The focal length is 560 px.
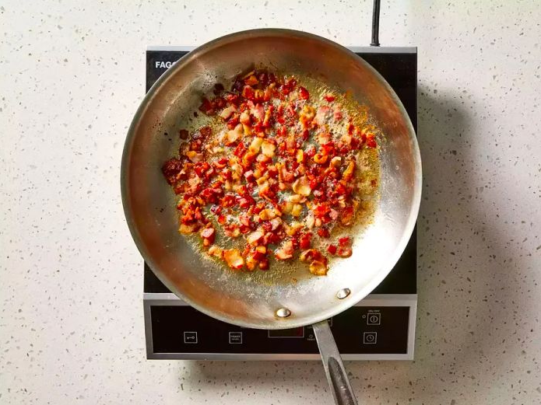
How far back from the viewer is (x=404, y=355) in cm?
78

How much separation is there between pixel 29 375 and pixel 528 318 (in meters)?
0.74

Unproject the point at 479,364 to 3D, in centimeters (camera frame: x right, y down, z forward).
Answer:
(31, 24, 83)

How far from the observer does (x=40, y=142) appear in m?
0.84

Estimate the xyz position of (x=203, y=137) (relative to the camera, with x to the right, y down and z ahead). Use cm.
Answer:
(-9, -9, 80)

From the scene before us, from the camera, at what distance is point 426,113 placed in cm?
83

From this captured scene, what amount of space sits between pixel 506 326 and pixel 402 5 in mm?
499

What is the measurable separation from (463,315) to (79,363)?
0.57 meters

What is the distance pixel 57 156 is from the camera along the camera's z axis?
84 cm

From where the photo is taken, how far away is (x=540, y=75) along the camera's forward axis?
83cm

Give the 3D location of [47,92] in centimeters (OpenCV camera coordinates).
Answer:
(-33, -16, 84)

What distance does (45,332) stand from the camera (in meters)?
0.84

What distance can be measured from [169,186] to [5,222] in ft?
0.86

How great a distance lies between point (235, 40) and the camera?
752mm

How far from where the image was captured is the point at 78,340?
0.84 meters

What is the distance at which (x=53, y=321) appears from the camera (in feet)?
2.75

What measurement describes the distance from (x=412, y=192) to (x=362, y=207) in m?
0.08

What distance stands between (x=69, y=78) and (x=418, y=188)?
530 mm
